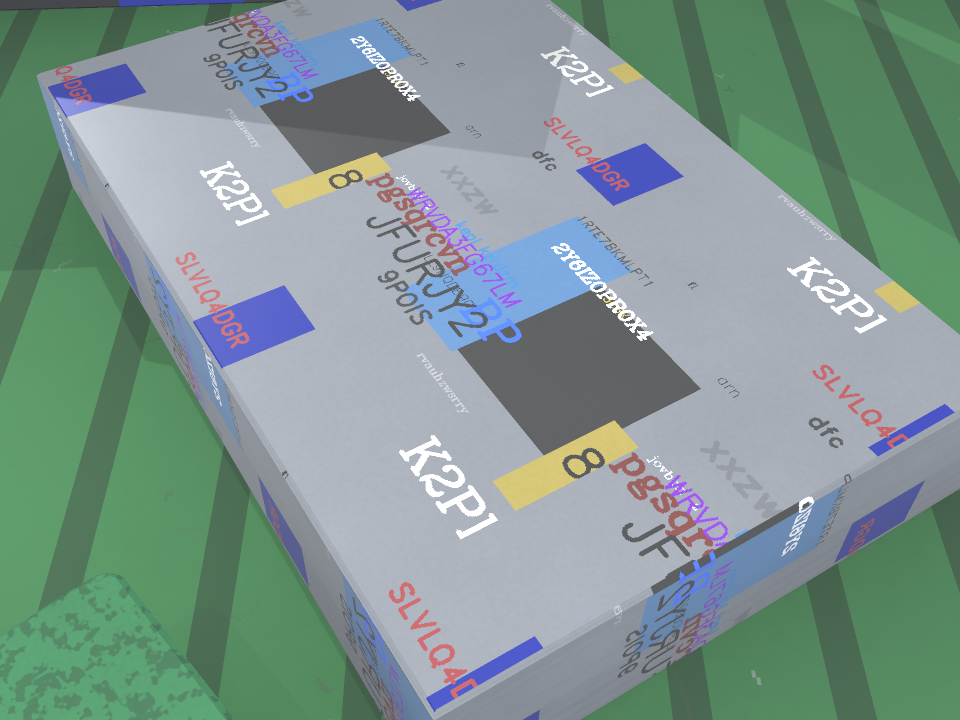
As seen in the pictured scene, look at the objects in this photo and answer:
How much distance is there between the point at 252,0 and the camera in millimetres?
310

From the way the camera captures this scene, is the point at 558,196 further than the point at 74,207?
No

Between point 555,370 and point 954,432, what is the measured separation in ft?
0.212

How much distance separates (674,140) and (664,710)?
108mm

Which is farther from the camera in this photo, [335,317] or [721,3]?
[721,3]

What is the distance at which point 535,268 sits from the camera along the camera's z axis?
0.197 m

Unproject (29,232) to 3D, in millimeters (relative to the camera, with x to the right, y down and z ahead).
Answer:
(-99, -28, 247)

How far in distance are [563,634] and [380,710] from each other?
0.130ft

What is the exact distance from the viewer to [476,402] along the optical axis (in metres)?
0.177

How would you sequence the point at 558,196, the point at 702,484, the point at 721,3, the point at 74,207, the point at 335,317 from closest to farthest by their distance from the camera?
1. the point at 702,484
2. the point at 335,317
3. the point at 558,196
4. the point at 74,207
5. the point at 721,3

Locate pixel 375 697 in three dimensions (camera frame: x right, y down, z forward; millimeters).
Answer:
(-16, 52, 173)

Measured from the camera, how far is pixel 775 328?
188 mm

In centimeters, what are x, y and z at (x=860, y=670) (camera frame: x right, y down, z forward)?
(6.1, 5.0, 18.1)

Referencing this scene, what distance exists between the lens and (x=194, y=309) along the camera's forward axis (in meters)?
0.189

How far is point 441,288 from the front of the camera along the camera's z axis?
0.634ft

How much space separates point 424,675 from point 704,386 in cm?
6.6

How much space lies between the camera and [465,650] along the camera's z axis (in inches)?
5.84

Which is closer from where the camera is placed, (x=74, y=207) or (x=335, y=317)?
(x=335, y=317)

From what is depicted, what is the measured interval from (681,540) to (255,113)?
124 mm

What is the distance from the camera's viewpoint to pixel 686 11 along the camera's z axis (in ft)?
1.022

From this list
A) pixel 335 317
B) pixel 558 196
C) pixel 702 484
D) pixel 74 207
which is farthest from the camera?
pixel 74 207

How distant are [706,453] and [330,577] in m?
0.059

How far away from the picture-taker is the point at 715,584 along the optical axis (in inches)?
6.55
